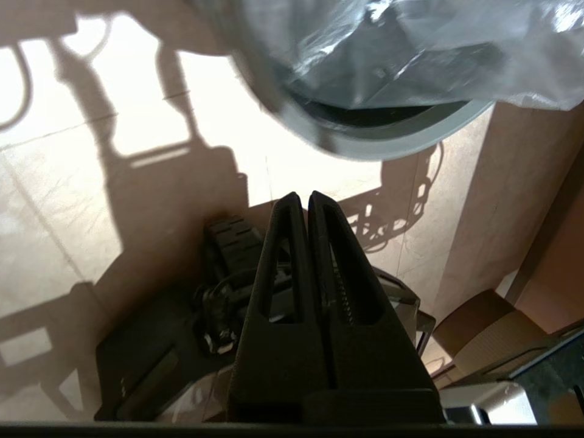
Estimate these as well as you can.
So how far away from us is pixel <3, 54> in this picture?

Roughly 14.4 inches.

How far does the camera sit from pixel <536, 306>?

Roughly 52.4 inches.

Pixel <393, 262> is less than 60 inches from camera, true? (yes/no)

Yes.

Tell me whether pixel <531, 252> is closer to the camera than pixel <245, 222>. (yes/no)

No.

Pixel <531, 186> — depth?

Roughly 41.4 inches.

